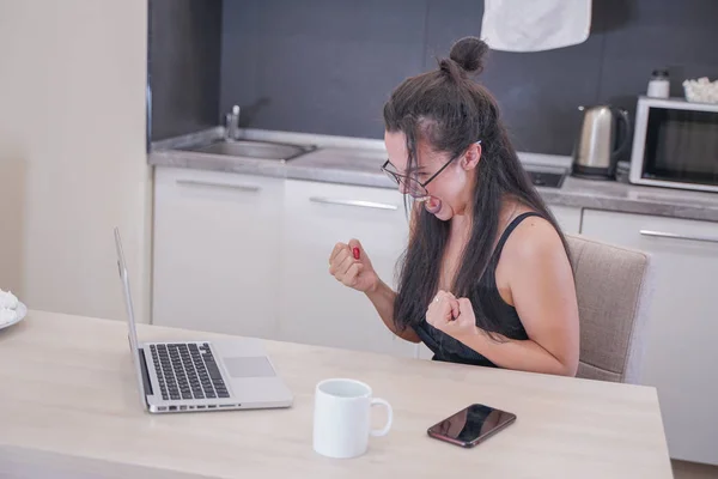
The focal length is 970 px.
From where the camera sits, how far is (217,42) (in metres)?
3.67

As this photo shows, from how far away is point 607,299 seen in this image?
6.29 ft

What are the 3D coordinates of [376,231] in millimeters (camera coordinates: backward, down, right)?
(-3082, -25, 55)

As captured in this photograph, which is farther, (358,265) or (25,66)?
(25,66)

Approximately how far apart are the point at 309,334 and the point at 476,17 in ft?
4.12

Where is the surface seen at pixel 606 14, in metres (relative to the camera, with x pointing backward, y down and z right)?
(-3.33, -0.77, 0.84)

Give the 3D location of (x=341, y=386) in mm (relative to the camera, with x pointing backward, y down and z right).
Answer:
(-1378, 207, -25)

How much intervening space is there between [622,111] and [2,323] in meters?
2.14

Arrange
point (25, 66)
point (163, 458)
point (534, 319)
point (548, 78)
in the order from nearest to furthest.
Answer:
point (163, 458) → point (534, 319) → point (25, 66) → point (548, 78)

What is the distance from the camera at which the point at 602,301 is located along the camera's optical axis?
1924mm

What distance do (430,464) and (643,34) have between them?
7.85 ft

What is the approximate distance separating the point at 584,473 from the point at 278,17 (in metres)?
2.62

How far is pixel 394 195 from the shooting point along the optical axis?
3.05 metres

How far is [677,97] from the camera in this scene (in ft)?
10.8

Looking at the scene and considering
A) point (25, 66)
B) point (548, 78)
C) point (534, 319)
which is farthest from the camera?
point (548, 78)

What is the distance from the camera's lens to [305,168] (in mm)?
3088

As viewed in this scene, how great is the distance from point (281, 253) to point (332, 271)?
1257mm

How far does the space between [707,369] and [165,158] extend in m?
1.82

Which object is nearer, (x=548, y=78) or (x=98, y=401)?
(x=98, y=401)

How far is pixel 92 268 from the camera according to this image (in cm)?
307

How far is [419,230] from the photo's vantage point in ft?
6.64

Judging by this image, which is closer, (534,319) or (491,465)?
(491,465)

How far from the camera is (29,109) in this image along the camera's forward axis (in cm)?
282
